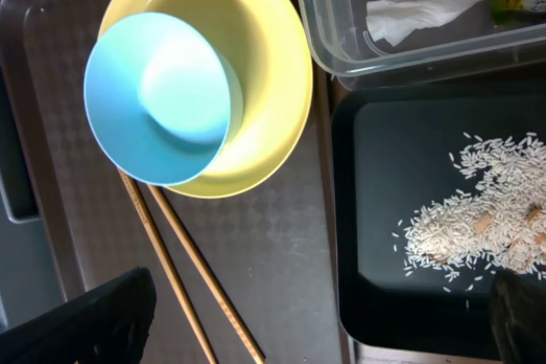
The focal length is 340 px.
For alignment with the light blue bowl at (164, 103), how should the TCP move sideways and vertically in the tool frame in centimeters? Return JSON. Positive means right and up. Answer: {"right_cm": -13.2, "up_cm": 0.7}
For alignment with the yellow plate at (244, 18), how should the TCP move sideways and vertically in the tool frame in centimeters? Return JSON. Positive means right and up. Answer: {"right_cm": -5.7, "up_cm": 7.2}
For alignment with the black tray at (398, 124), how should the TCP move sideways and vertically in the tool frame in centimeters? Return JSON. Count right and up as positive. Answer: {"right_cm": 5.8, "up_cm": 0.1}
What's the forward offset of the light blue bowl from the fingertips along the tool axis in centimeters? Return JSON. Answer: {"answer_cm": 21.5}
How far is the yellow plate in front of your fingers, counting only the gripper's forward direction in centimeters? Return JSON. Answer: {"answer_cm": 21.4}
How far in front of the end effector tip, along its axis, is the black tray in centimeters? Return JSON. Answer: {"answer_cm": 17.1}
